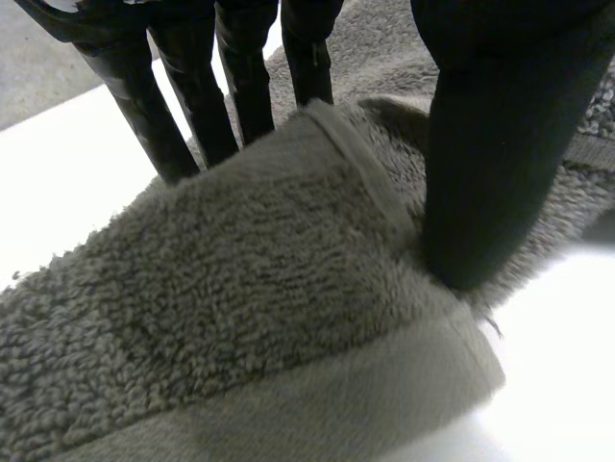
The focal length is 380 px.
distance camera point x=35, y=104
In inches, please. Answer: 21 in
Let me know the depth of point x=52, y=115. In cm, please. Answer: 53 cm
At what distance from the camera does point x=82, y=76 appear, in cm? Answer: 57 cm
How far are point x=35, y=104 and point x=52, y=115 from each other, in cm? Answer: 4 cm
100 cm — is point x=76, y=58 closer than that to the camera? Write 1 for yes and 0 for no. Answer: 1
